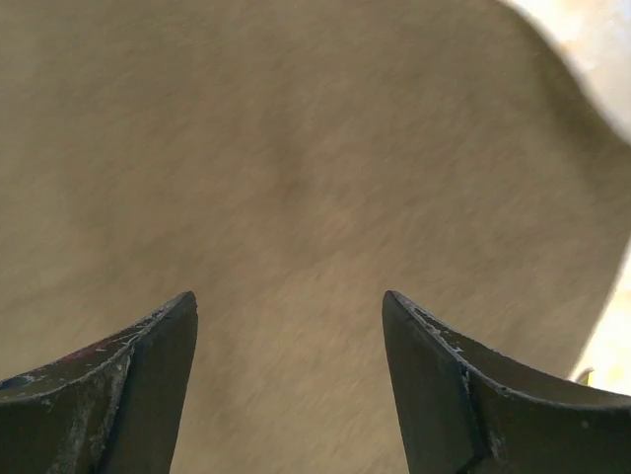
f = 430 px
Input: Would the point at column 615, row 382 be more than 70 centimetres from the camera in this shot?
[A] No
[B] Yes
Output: A
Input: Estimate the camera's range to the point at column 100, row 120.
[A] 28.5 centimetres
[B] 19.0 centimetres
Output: A
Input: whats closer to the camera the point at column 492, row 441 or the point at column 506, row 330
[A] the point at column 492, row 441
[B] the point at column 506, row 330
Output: A
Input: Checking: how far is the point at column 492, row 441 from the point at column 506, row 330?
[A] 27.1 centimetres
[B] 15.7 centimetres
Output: A
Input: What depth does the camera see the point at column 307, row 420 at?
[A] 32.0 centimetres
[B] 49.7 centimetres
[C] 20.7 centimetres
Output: A
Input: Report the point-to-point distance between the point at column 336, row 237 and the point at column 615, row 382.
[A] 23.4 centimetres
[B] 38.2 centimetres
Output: A
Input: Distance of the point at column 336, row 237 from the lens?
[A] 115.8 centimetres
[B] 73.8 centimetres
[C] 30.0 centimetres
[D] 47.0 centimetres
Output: C
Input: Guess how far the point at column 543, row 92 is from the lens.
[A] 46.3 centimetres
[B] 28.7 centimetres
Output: B
